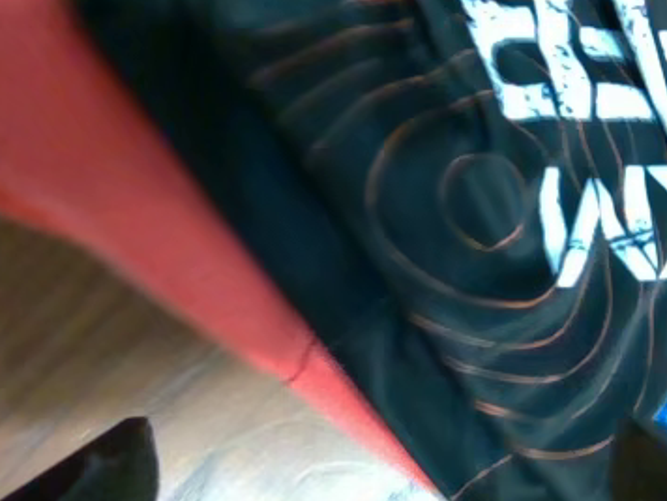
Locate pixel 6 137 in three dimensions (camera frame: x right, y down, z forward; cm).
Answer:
(-6.6, -2.3, 12.7)

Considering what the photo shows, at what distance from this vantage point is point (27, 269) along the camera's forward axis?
140 millimetres

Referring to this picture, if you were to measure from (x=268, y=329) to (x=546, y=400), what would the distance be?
7.0cm

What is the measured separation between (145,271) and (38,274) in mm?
26

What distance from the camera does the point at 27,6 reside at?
0.424ft

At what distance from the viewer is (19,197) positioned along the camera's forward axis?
12.9 cm

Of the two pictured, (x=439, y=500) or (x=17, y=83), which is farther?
(x=439, y=500)

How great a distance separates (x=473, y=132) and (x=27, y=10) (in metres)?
0.100

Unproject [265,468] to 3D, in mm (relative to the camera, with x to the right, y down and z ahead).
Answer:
(-16, 53, 150)

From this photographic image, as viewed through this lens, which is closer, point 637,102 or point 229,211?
point 229,211

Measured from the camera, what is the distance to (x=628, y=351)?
0.155 m

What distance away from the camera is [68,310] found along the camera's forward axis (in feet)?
0.464

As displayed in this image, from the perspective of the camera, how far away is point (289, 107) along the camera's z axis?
132mm

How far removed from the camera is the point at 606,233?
0.504 ft

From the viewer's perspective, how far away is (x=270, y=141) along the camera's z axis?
134mm

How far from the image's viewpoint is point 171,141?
5.24 inches

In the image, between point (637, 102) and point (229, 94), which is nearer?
point (229, 94)

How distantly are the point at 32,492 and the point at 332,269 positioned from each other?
0.077 meters

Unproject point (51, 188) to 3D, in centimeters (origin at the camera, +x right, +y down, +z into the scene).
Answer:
(-5.8, -1.3, 13.0)

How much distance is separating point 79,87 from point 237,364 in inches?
2.79
